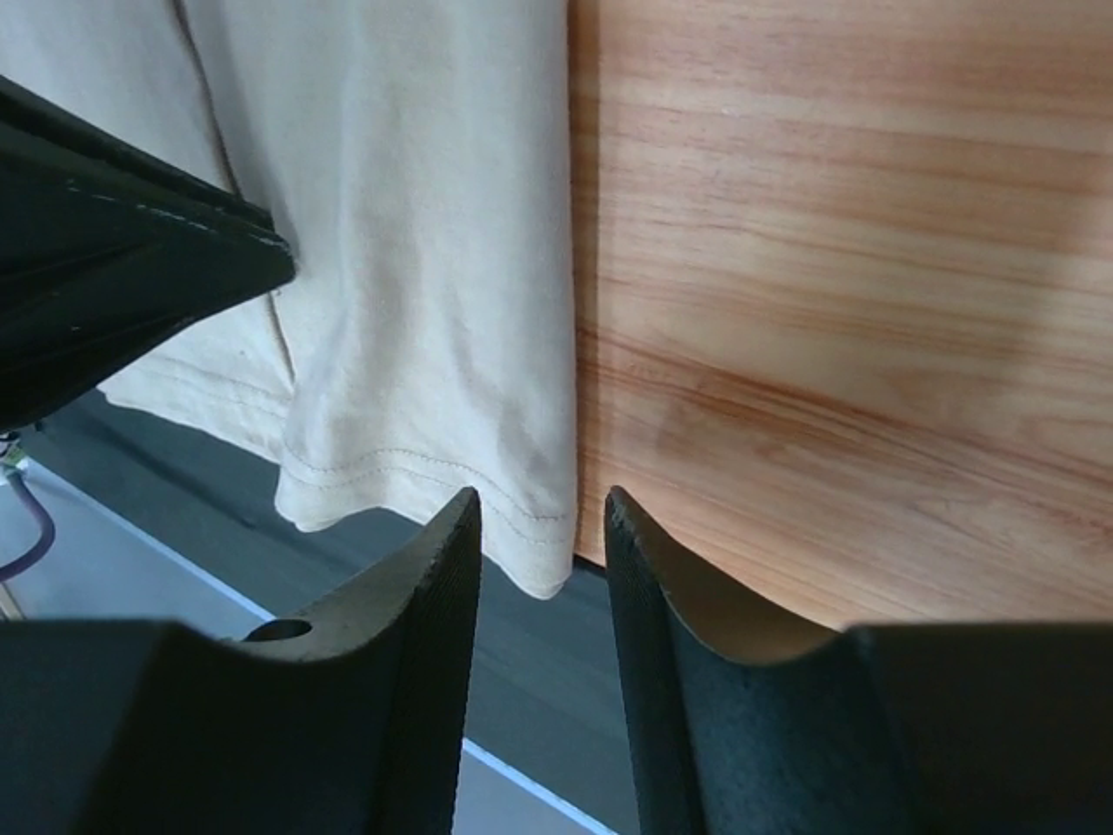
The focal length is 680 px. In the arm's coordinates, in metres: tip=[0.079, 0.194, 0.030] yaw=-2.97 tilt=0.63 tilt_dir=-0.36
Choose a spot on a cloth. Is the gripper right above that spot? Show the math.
Cloth: at (395, 129)
Where the gripper would land: (574, 475)
Error right in the picture: about -0.049 m
Error up in the picture: about 0.072 m
Picture right, in the arm's axes = (cos(yaw), sin(yaw)) = (cos(-2.97), sin(-2.97)) = (-0.985, -0.171)
Picture up, in the arm's axes = (-sin(yaw), cos(yaw)) = (0.171, -0.985)
Move = error right * picture right + error up * picture up = -0.049 * (-0.985, -0.171) + 0.072 * (0.171, -0.985) = (0.061, -0.063) m
Goal = tip + move = (0.079, 0.194) + (0.061, -0.063) = (0.140, 0.131) m
Distance to move = sqrt(0.061^2 + (-0.063)^2) = 0.088 m
Lined up (within 0.02 m)? 0.088 >= 0.02, so no
